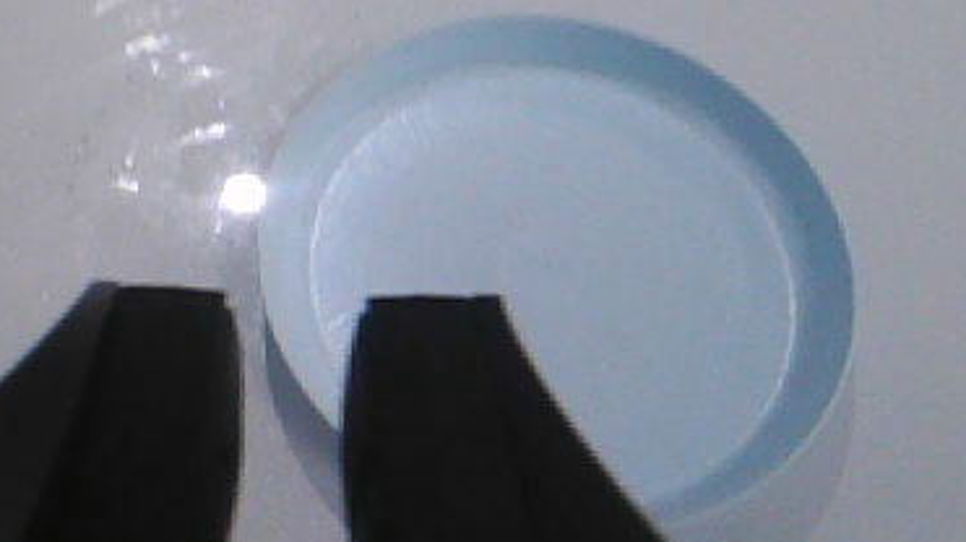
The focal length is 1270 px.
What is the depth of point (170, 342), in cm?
10.8
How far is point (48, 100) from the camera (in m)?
0.457
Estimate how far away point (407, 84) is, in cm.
46.1
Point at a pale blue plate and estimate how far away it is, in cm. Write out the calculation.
Position in the image: (561, 168)
Opposite edges: (271, 169), (849, 333)
Size in the image = √((849 − 271)² + (333 − 169)²) = 601 px
Real size ≈ 19.1 cm
Distance from the camera = focal length × real size / size in the image = 1270 × 19.1 / 601 = 40.4 cm
